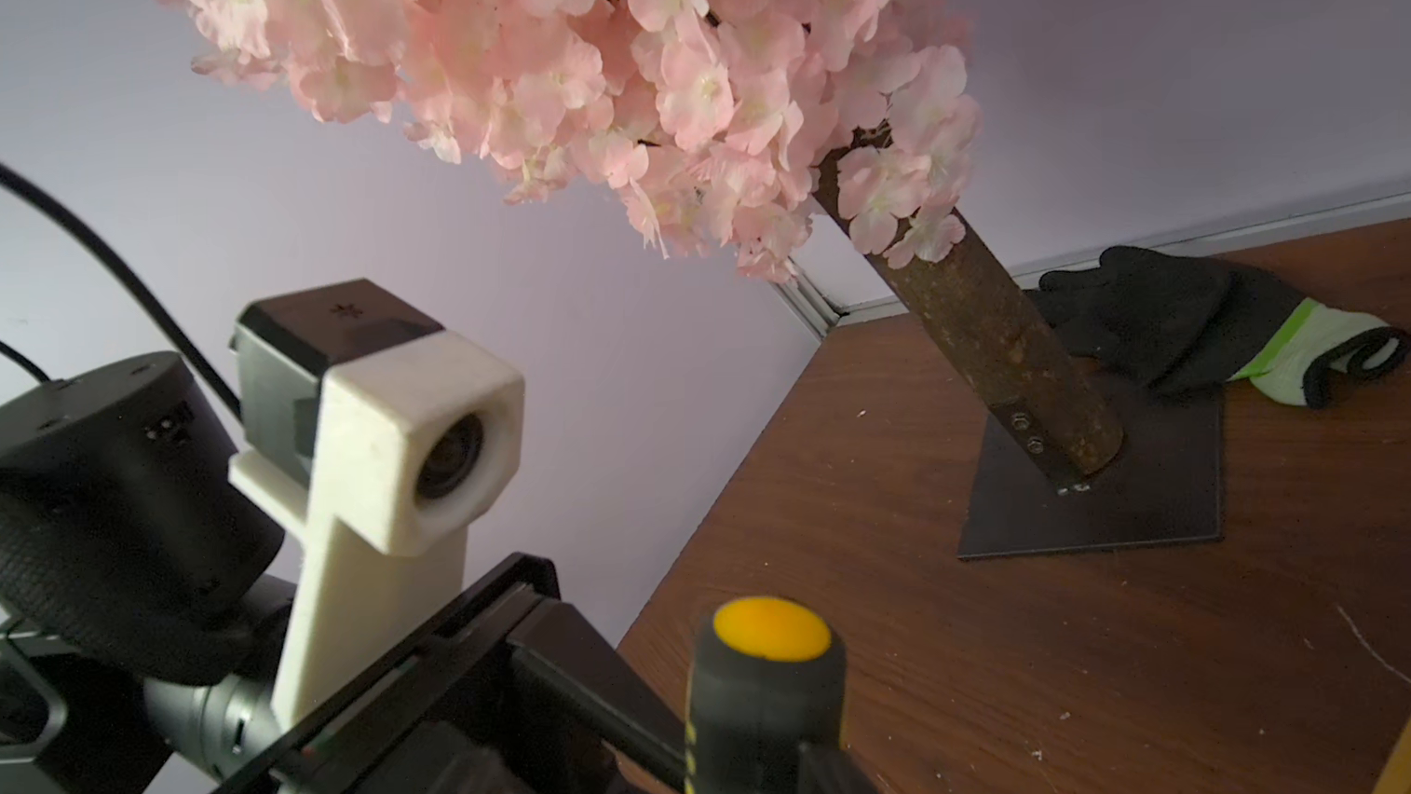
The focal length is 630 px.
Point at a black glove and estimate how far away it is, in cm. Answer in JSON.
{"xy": [1182, 322], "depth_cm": 38.6}
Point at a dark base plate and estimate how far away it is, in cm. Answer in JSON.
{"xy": [1150, 501], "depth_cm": 35.9}
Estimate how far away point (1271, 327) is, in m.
0.346
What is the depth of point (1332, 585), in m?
0.275
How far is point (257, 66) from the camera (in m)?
0.240
